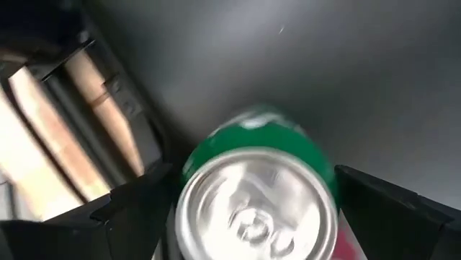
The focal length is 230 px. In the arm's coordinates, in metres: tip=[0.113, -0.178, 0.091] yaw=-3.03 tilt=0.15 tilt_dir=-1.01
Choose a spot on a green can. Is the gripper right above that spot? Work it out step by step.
Green can: at (256, 195)
Going straight down, the gripper lands at: (254, 172)
Gap right in the image ≈ 0.000 m
Gap up in the image ≈ 0.003 m
Image right, in the arm's axes = (cos(yaw), sin(yaw)) = (cos(-3.03), sin(-3.03)) = (-0.994, -0.111)
Image up, in the arm's axes = (-sin(yaw), cos(yaw)) = (0.111, -0.994)
Move = gap right · image right + gap up · image up = 0.000 · (-0.994, -0.111) + 0.003 · (0.111, -0.994) = (0.000, -0.003) m
New position = tip + move = (0.113, -0.178) + (0.000, -0.003) = (0.113, -0.181) m
Length of the move = √(0.000² + (-0.003)²) = 0.003 m
Lined up (within 0.02 m)? 0.003 < 0.02, so yes
